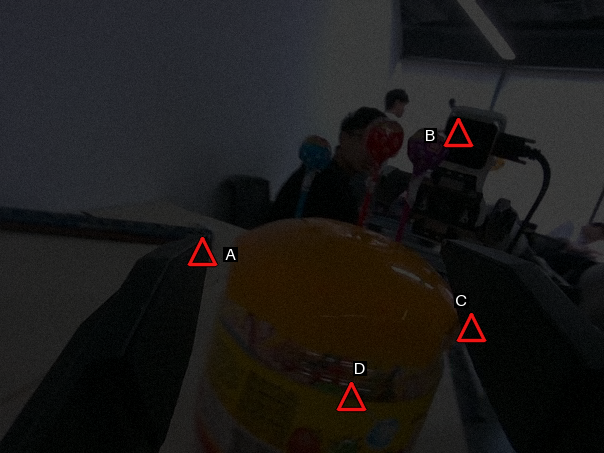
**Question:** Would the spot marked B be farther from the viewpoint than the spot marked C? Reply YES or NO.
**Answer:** YES.

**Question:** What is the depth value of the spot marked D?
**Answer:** 165 mm.

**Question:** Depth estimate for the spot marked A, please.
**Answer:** 95 mm.

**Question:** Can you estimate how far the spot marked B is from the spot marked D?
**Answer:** 242 mm.

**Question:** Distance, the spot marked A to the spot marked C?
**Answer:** 67 mm.

